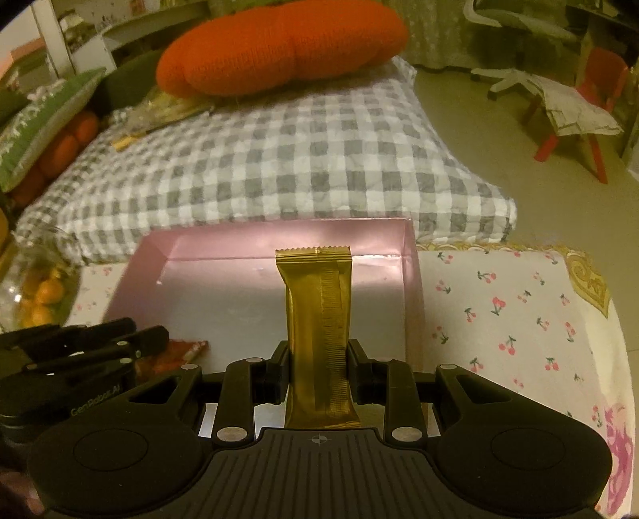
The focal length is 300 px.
Looking at this photo, what's the depth of the pink box at <411, 280>?
20.9 centimeters
Order the point at <205, 383> and the point at <227, 230> by distance to the camera: which is closest?
The point at <205, 383>
Tell which is farther away: the point at <228, 388> or the point at <300, 264>.
The point at <300, 264>
Please tell me whether the point at <433, 40> or the point at <181, 342> is farther from the camera.
The point at <433, 40>
What's the range from the camera to the point at <320, 109>?
29.9 centimeters
